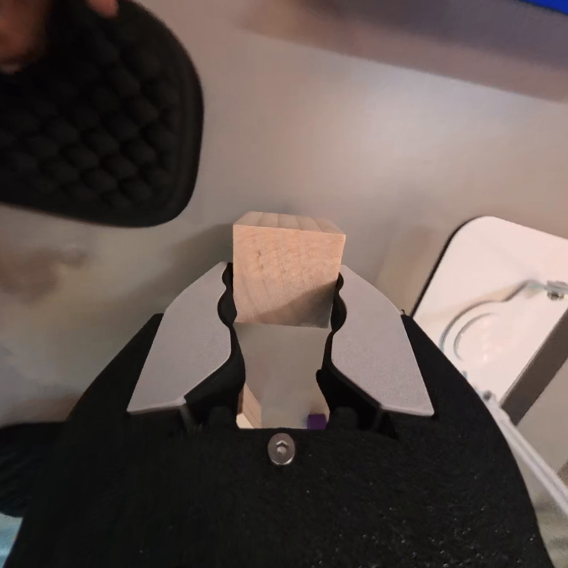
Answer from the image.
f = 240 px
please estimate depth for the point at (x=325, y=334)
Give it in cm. Roughly 23.8 centimeters
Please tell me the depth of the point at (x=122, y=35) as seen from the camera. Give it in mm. Roughly 129 millimeters
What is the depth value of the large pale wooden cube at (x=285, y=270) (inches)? Roughly 4.4 inches
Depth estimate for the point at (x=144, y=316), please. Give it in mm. Roughly 209 millimeters
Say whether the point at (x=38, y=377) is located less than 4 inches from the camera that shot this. No
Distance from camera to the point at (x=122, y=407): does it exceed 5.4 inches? No
